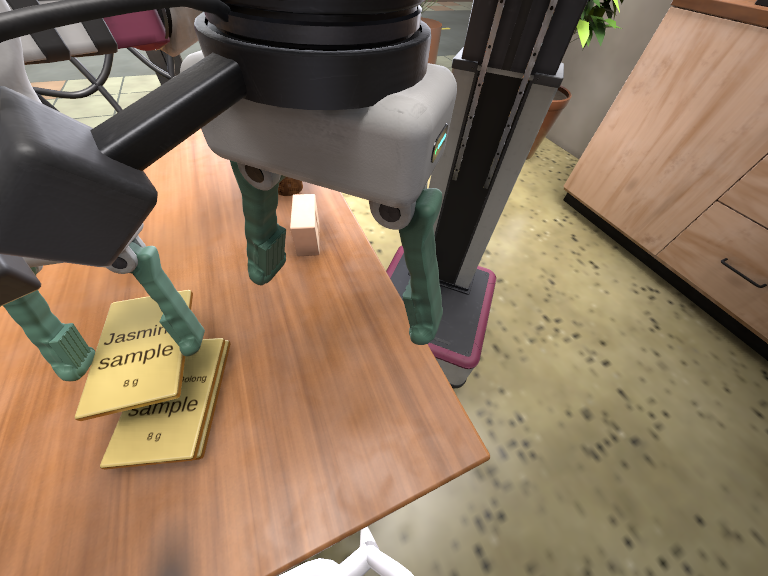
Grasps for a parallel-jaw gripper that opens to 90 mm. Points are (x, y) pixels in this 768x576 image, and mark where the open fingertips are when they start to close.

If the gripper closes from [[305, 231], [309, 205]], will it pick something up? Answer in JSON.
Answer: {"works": false, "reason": "finger_hits_object"}

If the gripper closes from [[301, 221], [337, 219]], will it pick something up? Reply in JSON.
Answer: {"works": false, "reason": "finger_hits_object"}

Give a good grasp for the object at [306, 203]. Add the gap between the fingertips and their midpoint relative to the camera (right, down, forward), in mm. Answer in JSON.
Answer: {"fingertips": [[287, 229], [325, 228]], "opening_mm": 51, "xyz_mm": [-105, -81, 405]}

